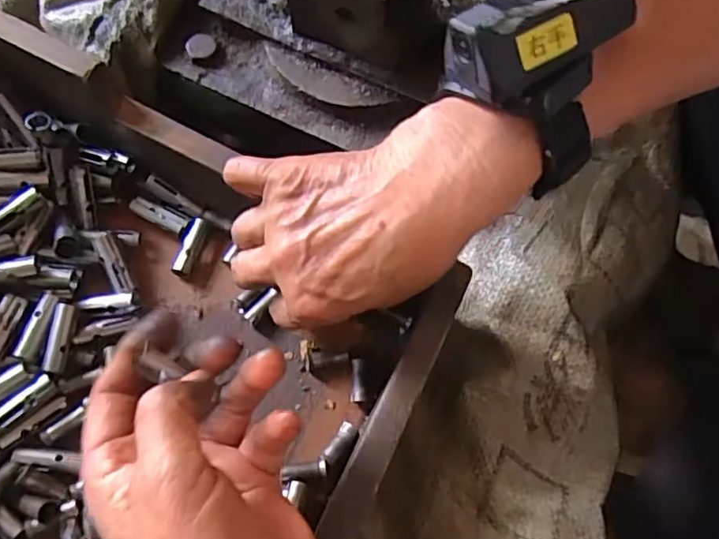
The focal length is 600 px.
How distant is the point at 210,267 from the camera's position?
0.366m

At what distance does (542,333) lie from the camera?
14.21 inches

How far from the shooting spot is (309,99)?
37.3 centimetres

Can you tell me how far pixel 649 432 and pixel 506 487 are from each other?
0.439 m

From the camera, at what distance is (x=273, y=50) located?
0.375 metres

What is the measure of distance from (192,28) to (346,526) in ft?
1.014

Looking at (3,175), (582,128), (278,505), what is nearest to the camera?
(278,505)

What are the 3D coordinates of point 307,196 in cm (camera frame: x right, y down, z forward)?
(-2.4, -3.3, 27.6)

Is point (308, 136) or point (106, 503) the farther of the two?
point (308, 136)

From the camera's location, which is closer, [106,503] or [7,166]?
[106,503]

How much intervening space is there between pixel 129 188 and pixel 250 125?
0.281ft

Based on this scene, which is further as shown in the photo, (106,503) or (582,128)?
(582,128)

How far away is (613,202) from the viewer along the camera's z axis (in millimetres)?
403

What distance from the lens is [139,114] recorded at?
33.8cm

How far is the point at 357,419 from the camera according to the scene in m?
0.338

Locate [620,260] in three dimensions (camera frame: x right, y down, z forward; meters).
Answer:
(0.169, -0.006, 0.391)

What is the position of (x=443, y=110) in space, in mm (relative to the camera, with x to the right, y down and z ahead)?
(37, -69, 262)

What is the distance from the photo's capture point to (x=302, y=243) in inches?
10.62

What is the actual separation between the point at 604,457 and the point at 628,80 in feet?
0.687

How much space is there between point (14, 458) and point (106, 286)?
104 mm

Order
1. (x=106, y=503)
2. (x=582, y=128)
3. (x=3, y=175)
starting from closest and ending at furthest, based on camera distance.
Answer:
(x=106, y=503)
(x=582, y=128)
(x=3, y=175)

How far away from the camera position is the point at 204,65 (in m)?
0.382

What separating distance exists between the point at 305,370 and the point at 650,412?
20.59 inches
